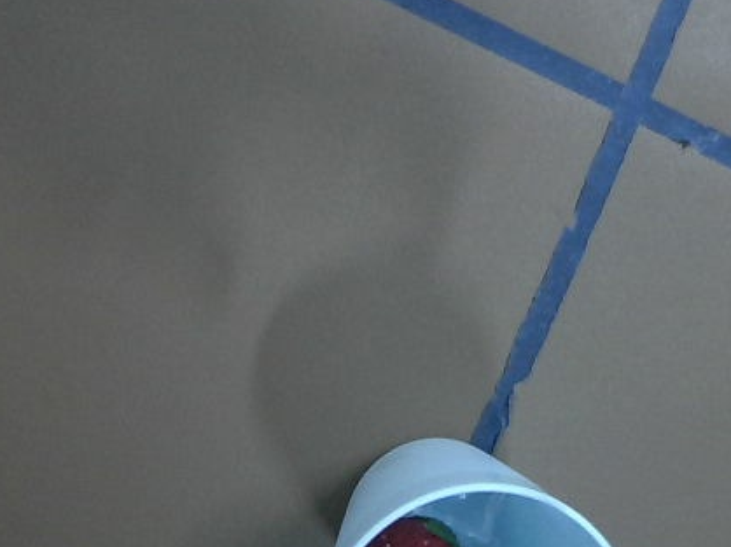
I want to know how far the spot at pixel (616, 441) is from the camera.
27.3cm.

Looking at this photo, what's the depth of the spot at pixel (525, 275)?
26.8cm.

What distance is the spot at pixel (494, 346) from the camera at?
26.9cm.

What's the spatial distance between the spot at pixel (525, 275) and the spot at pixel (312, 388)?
7.9cm.

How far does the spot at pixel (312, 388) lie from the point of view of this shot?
26.7cm.

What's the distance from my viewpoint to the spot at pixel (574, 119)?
26.6cm.

